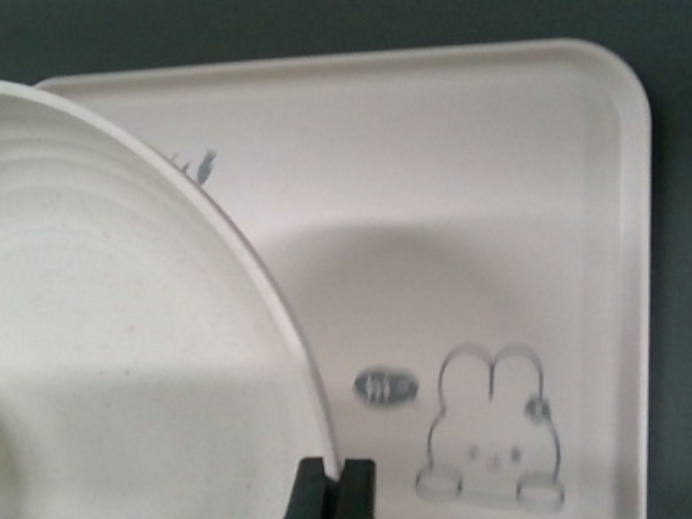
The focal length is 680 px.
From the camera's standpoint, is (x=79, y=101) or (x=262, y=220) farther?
(x=79, y=101)

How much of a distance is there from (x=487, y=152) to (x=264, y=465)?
158mm

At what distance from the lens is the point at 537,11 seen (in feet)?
0.921

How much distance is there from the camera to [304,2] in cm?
31.3

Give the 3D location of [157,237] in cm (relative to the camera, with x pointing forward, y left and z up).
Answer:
(19.8, 5.5, 0.6)

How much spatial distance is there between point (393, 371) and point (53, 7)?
25.7 cm

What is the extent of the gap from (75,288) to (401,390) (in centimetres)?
13.9

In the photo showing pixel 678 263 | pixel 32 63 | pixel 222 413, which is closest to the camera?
pixel 222 413

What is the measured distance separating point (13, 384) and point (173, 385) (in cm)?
6.5

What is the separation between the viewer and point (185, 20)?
0.331 m

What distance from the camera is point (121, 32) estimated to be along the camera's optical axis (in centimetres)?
34.2

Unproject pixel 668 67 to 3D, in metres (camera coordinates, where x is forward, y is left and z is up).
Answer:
(0.264, -0.128, 0.077)

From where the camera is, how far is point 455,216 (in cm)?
28.4

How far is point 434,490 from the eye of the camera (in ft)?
0.919

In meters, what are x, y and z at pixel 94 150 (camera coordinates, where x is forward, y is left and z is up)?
(0.195, 0.072, 0.031)

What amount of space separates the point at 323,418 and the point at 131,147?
0.278 ft

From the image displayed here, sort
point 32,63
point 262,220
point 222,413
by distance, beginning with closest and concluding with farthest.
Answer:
point 222,413
point 262,220
point 32,63

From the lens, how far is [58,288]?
0.218 metres

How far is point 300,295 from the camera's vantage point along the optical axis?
11.93 inches

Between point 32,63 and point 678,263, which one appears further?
point 32,63

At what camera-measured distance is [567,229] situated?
270mm

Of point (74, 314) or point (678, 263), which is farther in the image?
point (678, 263)

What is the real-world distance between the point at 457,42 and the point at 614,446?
179 mm
